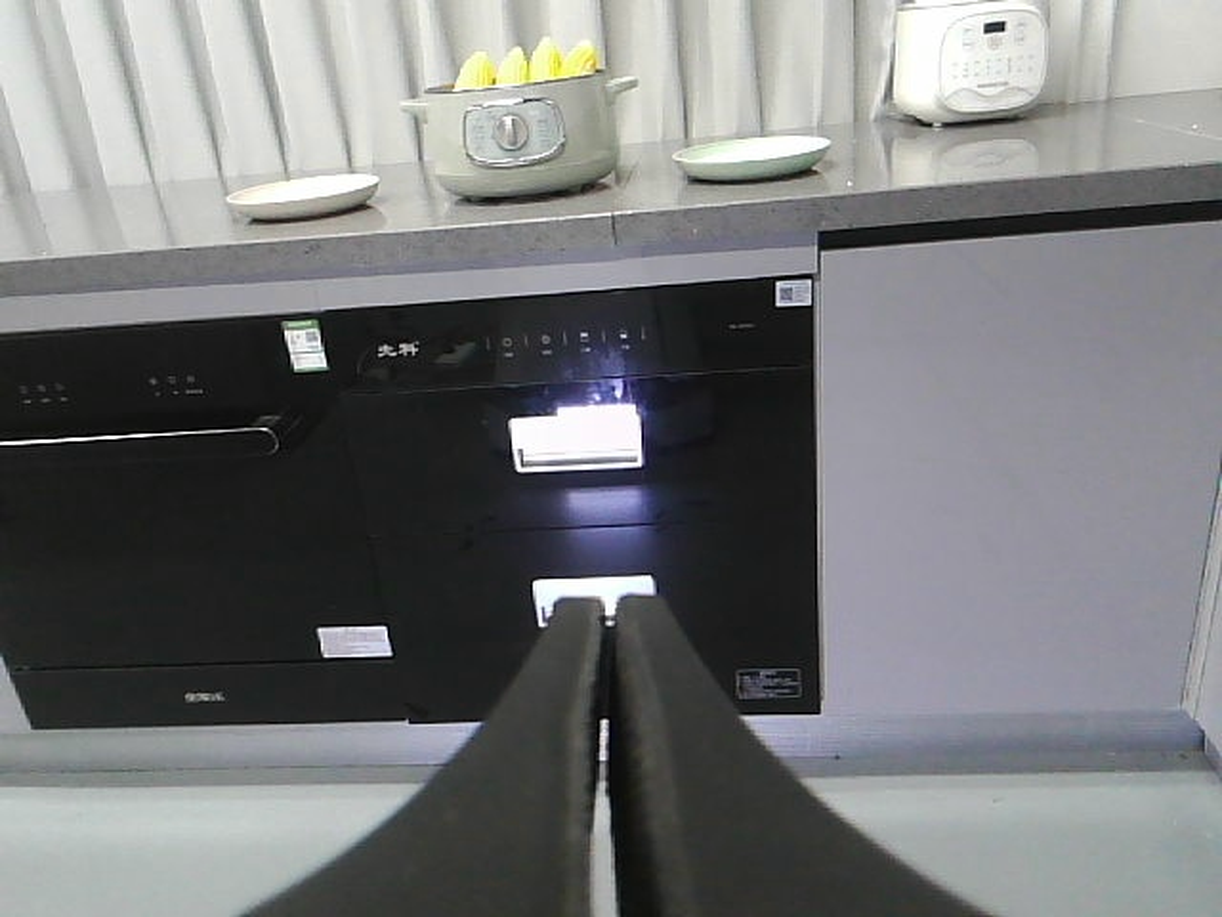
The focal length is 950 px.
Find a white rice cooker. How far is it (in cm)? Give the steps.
Location: (969, 56)
Endpoints: (896, 62), (1047, 62)
Apparent span = 1047 - 896 = 151 px
Actual span ≈ 20.7 cm
Depth = focal length × actual span / apparent span = 950 × 20.7 / 151 = 130.2 cm
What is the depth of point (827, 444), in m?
1.138
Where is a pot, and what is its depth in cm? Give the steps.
Location: (531, 138)
Endpoints: (424, 146), (614, 128)
Apparent span = √((614 - 424)² + (146 - 128)²) = 191 px
Actual span ≈ 23.9 cm
Depth = focal length × actual span / apparent span = 950 × 23.9 / 191 = 118.9 cm
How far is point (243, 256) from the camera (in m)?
1.093
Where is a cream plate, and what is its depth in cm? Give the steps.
Location: (799, 151)
Endpoints: (681, 165), (825, 151)
Apparent span = √((825 - 681)² + (165 - 151)²) = 145 px
Actual span ≈ 16.9 cm
Depth = focal length × actual span / apparent span = 950 × 16.9 / 145 = 110.7 cm
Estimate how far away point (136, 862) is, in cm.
139.6
